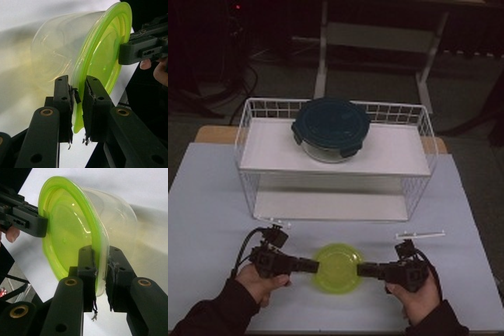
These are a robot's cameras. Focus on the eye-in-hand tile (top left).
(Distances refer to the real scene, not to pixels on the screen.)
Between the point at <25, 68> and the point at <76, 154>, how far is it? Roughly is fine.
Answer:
Straight line: 12 cm.
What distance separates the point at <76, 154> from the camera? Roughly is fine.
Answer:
I'd estimate 18 cm.
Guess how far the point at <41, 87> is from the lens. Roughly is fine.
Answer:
It's about 16 cm away.
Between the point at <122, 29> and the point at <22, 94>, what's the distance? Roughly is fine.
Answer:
Just about 12 cm.
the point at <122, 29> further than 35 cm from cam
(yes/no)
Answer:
no
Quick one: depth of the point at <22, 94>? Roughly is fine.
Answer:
15 cm, roughly.
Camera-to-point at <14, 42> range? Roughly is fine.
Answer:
The camera is 15 cm from the point at <14, 42>.
